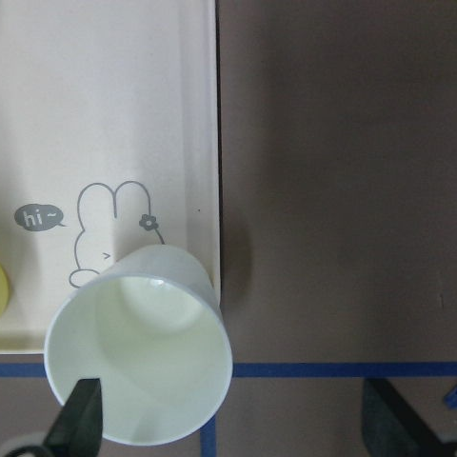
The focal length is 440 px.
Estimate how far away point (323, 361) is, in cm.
26.4
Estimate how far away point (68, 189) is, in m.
0.240
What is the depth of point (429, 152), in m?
0.232
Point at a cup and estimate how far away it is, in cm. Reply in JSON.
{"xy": [141, 328], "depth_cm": 23.8}
